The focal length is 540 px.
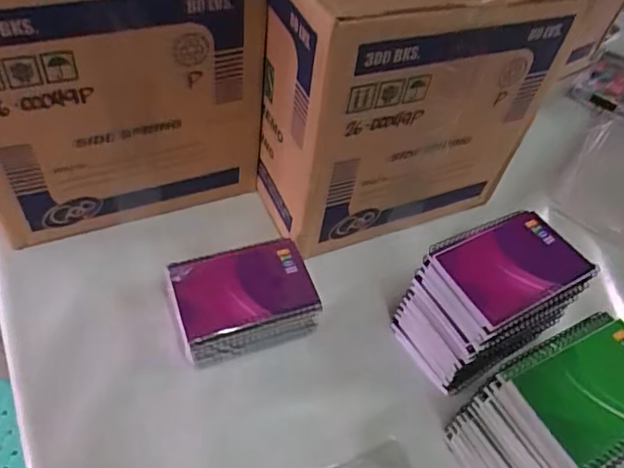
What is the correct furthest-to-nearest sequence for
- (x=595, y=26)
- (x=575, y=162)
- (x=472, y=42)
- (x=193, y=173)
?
(x=595, y=26)
(x=575, y=162)
(x=193, y=173)
(x=472, y=42)

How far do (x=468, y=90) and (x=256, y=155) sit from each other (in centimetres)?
23.7

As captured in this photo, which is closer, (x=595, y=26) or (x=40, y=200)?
(x=40, y=200)

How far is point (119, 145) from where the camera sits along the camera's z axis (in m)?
0.519

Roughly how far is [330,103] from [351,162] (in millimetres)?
80

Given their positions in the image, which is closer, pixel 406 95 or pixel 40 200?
pixel 406 95

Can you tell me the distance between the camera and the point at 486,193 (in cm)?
65.3

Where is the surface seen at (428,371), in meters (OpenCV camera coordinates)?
(0.116, 0.137, 0.543)

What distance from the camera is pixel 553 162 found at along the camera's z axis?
726 mm

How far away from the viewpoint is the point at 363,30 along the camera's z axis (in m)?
0.395

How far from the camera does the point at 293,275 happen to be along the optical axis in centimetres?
53.8

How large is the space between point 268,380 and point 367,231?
8.06 inches

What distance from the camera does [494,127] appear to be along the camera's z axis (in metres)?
0.560

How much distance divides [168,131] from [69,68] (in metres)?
0.118

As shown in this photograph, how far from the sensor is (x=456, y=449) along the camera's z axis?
1.596ft

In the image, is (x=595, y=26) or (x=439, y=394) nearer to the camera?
(x=439, y=394)

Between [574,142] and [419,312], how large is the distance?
0.405m

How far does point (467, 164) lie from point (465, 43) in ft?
0.552

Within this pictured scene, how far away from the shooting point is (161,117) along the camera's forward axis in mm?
517

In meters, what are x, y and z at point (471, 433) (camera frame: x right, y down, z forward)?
(0.136, 0.171, 0.467)

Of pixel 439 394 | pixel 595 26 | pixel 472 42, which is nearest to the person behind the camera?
pixel 472 42

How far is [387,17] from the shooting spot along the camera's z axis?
395 mm

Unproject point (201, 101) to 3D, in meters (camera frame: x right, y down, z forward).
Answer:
(-0.106, -0.128, 0.526)
